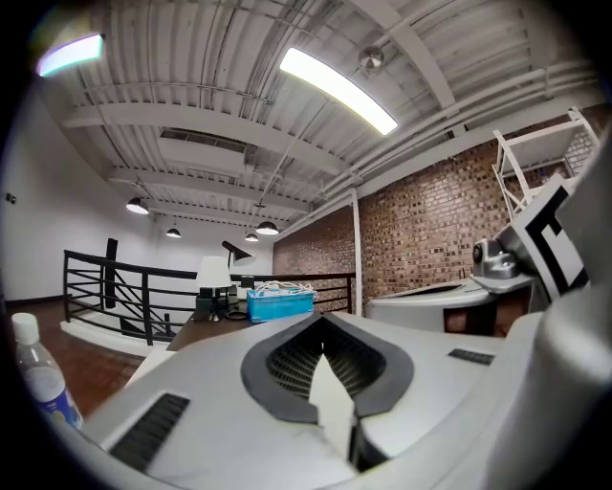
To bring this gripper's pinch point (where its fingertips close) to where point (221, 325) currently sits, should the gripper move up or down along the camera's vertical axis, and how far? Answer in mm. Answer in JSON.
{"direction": "down", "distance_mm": 346}

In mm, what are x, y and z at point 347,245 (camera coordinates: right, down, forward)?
(626, 44, 2577)

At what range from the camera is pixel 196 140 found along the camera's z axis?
1.343 m

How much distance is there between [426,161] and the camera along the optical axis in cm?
147.8

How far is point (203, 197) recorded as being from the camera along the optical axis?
3153 mm

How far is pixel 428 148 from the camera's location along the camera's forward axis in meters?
1.425

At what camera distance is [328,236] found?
3.065 m

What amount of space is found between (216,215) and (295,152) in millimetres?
3394

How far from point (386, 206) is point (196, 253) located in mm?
5406

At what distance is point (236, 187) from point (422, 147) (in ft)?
11.219

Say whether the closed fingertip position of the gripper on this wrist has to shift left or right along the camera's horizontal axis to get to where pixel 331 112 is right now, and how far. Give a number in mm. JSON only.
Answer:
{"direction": "right", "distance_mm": 208}

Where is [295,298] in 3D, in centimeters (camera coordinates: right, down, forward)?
(-10.0, 32.2, 80.9)

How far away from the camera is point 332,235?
9.744 feet

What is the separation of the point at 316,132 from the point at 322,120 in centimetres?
21.2

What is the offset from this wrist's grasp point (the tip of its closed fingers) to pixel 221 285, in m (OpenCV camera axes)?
(-0.473, 0.163, 0.536)

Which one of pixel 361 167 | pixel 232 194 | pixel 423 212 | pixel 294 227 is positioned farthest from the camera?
pixel 294 227

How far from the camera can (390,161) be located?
5.528 feet

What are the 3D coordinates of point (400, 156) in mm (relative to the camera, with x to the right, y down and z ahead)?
(1230, -1226, 1682)

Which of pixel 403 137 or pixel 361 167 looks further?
pixel 361 167

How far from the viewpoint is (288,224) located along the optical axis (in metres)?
5.007

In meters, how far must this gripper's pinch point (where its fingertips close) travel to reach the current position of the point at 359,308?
2.231

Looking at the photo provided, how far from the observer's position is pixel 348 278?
219.4 cm

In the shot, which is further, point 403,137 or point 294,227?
point 294,227

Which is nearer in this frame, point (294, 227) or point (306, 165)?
point (306, 165)

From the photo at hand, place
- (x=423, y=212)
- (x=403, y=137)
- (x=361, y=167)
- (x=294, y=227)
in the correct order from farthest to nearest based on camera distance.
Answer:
(x=294, y=227), (x=361, y=167), (x=423, y=212), (x=403, y=137)

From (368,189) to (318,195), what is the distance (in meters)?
1.201

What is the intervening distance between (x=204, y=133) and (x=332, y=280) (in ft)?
10.445
